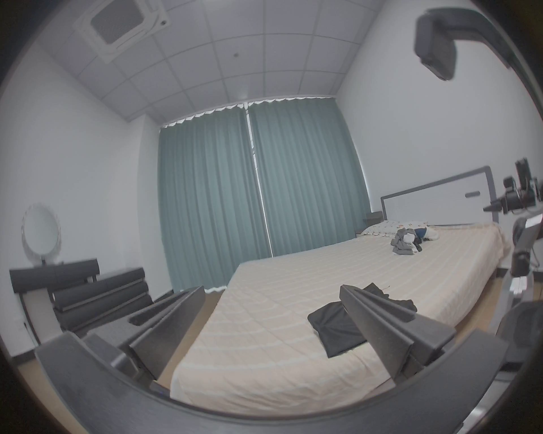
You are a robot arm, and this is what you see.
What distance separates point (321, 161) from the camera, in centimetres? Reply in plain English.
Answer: Looking through the camera, point (321, 161) is about 209.8 cm away.
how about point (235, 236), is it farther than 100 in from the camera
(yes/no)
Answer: No.
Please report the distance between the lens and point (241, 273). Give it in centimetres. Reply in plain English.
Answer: Point (241, 273) has a depth from the camera of 120.5 cm.
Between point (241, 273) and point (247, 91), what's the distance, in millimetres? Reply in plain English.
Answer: From point (241, 273) to point (247, 91) it is 2588 mm.
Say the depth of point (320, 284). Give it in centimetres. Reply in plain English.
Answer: Along the camera's viewing axis, point (320, 284) is 72.5 cm out.
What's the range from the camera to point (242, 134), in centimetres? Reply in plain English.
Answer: The depth of point (242, 134) is 209.0 cm.
